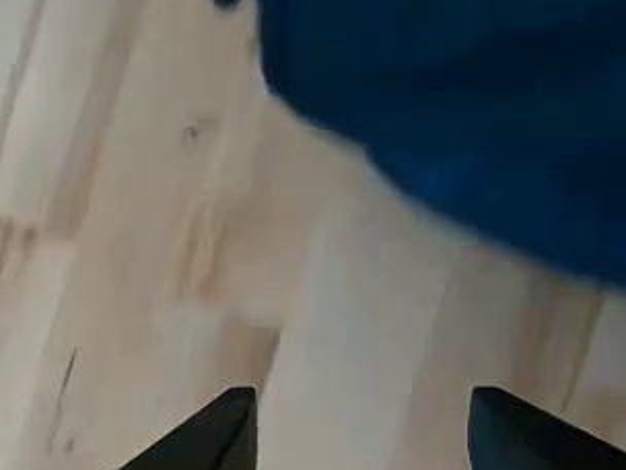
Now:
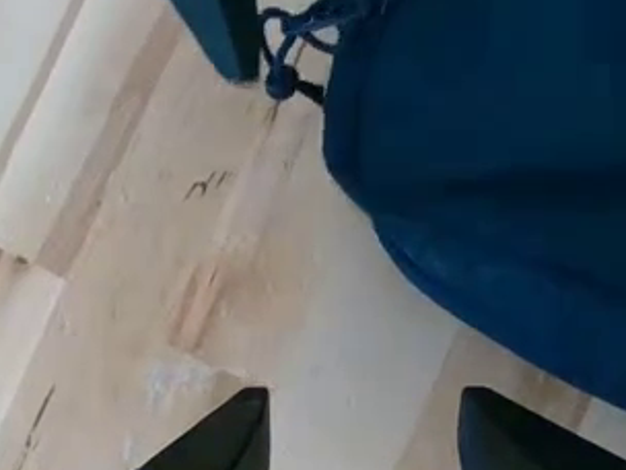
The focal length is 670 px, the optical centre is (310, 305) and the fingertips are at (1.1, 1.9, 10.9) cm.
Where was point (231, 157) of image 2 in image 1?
[216, 99]
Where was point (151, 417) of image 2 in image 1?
[172, 366]
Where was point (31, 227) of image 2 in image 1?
[37, 198]
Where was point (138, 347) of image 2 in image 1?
[151, 301]
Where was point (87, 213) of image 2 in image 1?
[87, 175]
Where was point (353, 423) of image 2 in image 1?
[367, 350]
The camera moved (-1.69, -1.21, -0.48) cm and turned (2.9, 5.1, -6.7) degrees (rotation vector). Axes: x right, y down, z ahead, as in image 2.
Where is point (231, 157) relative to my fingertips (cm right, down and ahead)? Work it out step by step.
Match in image 1: (216, 99)
Lens distortion: small
Corrected for the turn = (216, 99) rotated by (-2.9, -5.1, 6.7) degrees = (179, 120)
Shift in x = 179 − 231 = -52 px
Pixels from centre = 179 − 310 = -131 px
Depth = (focal length × move right − pixels from centre × move ahead) ÷ shift = (670 × (-1.69) − (-131) × (-0.48)) ÷ (-52) = (-1132.3 − 62.88) ÷ (-52) = -1195.18 ÷ (-52) = 23.0 cm
Right of the camera = (x − centre x) × depth ÷ focal length = (231 − 310) × 23.0 ÷ 670 = -2.7 cm
Down from the camera = (y − centre y) × depth ÷ focal length = (157 − 305) × 23.0 ÷ 670 = -5.1 cm
From the fingertips = (right, down, depth) − fingertips = (-2.7, -5.1, 23.0) − (1.1, 1.9, 10.9) = (-3.8, -7.0, 12.1) cm
Is that point where the fingertips would close? no
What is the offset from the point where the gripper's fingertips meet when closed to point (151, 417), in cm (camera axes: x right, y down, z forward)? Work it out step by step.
Match in image 1: (172, 366)
Lens distortion: small
Corrected for the turn = (172, 366) rotated by (-2.9, -5.1, 6.7) degrees = (99, 382)
Shift in x = 99 − 151 = -52 px
Pixels from centre = 99 − 310 = -211 px
Depth = (focal length × move right − pixels from centre × move ahead) ÷ shift = (670 × (-1.69) − (-211) × (-0.48)) ÷ (-52) = (-1132.3 − 101.28) ÷ (-52) = -1233.58 ÷ (-52) = 23.7 cm
Right of the camera = (x − centre x) × depth ÷ focal length = (151 − 310) × 23.7 ÷ 670 = -5.6 cm
Down from the camera = (y − centre y) × depth ÷ focal length = (417 − 305) × 23.7 ÷ 670 = 4.0 cm
From the fingertips = (right, down, depth) − fingertips = (-5.6, 4.0, 23.7) − (1.1, 1.9, 10.9) = (-6.7, 2.1, 12.8) cm
Is that point where the fingertips would close? no
